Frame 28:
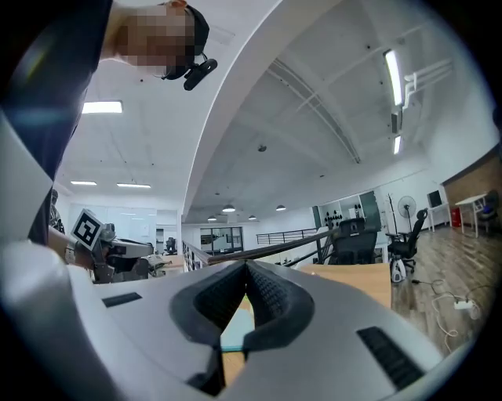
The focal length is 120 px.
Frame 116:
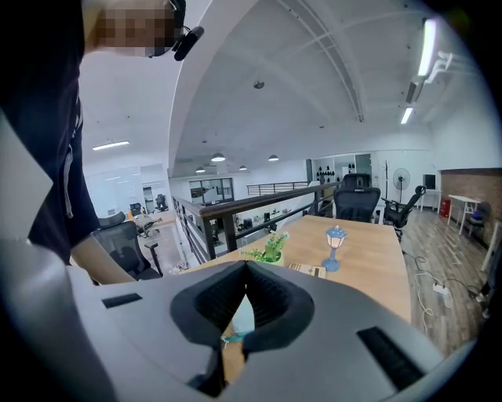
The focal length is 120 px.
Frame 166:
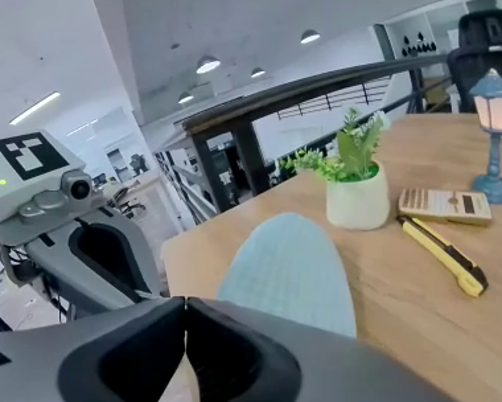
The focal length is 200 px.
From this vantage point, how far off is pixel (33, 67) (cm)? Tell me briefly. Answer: 164.3 cm or so.
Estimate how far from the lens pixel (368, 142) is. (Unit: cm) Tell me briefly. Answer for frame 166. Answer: Estimated at 29.9 cm.
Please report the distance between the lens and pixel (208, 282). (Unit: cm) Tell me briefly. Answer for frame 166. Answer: It's about 30.2 cm away.
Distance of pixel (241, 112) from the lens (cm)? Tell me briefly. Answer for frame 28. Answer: Looks like 214.1 cm.
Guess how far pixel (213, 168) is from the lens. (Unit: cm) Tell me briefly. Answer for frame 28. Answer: 375.5 cm, roughly.
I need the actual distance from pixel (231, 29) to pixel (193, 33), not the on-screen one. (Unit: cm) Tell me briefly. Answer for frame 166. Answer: Estimated: 94.0 cm.
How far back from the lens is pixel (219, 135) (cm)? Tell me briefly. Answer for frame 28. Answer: 111.5 cm from the camera.
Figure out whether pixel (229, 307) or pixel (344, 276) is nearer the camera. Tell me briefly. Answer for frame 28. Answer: Pixel (229, 307) is nearer.
